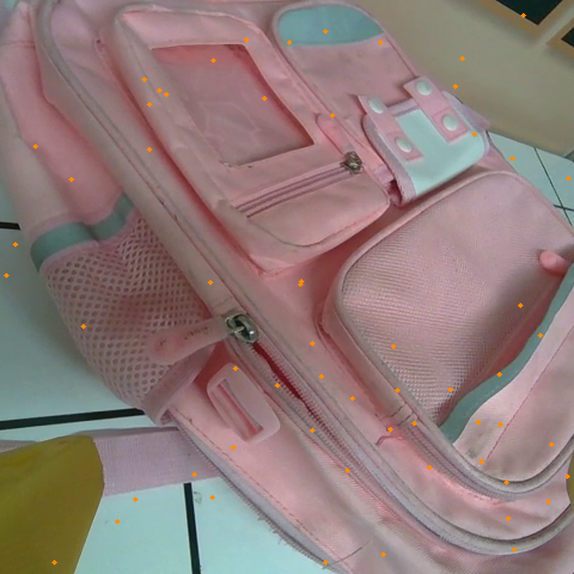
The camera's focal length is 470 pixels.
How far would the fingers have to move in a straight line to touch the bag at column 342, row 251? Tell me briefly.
That's about 156 mm.

